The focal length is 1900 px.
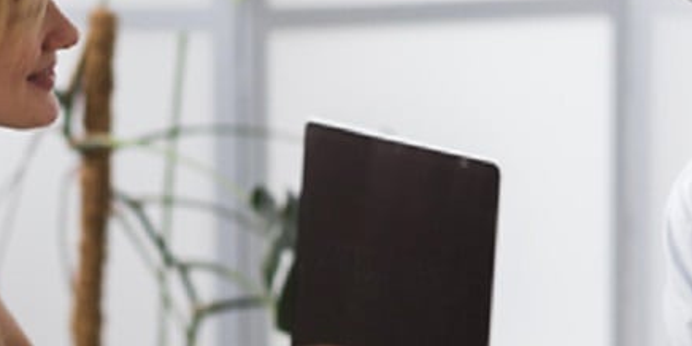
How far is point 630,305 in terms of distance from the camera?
3.57m

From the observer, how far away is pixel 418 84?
3.59 metres

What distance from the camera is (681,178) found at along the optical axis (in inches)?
72.3

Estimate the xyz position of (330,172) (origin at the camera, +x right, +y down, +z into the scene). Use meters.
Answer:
(-0.02, 0.00, 1.95)

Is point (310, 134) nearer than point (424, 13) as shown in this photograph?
Yes

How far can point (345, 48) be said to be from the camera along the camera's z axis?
11.8 ft

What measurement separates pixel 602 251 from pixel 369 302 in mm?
1723

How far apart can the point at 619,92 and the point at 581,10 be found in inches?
6.6

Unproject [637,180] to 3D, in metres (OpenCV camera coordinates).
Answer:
(0.54, 0.01, 3.52)

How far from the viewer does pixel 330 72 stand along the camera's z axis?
11.8 ft

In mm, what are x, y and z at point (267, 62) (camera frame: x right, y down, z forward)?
(-148, -208, 3615)

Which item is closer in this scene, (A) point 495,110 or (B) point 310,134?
(B) point 310,134

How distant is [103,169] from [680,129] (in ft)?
3.42

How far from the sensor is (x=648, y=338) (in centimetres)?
356

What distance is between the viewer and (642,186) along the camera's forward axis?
3520mm

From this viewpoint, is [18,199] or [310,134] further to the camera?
[18,199]

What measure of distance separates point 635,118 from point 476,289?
1.79m

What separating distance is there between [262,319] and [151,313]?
0.22 meters

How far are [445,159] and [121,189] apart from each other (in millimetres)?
1955

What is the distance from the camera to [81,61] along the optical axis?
3348mm

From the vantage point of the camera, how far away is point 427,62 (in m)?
3.58
